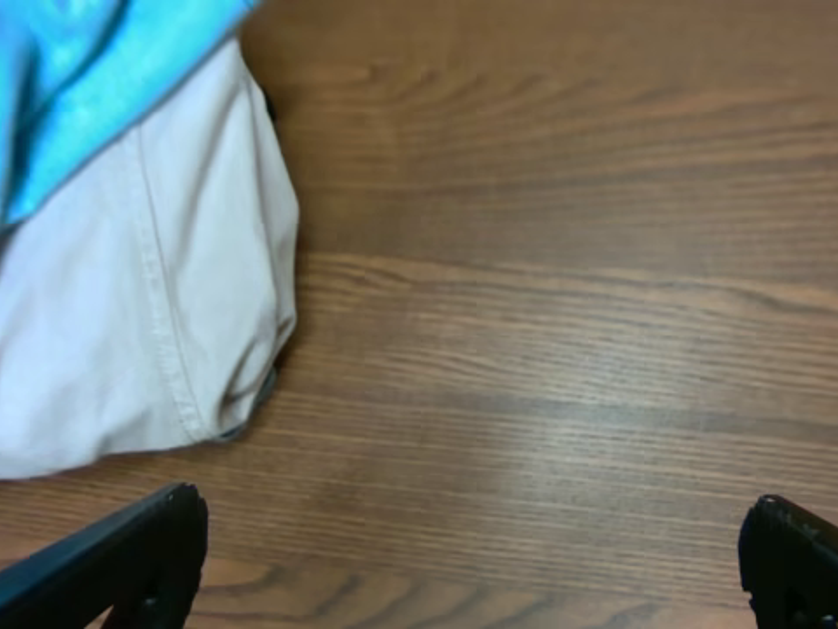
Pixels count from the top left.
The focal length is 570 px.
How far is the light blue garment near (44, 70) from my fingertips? Around 9.7 inches
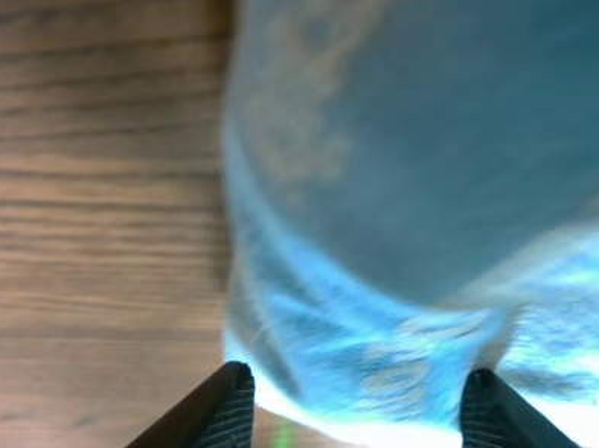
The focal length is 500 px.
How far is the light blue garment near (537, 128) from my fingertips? Around 2.3 inches
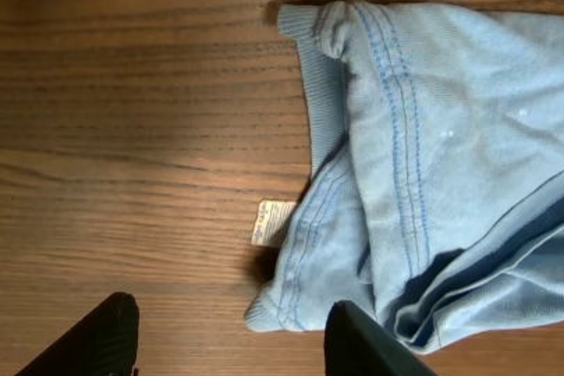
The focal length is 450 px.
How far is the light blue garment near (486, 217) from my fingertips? Around 6.8 inches
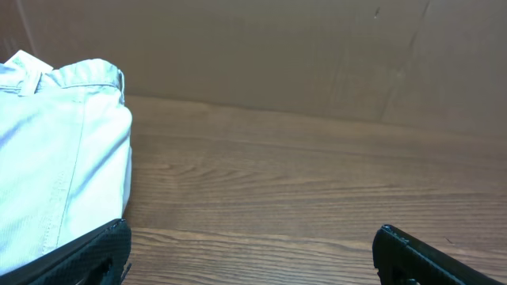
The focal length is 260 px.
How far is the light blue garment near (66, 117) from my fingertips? Around 9.6 inches
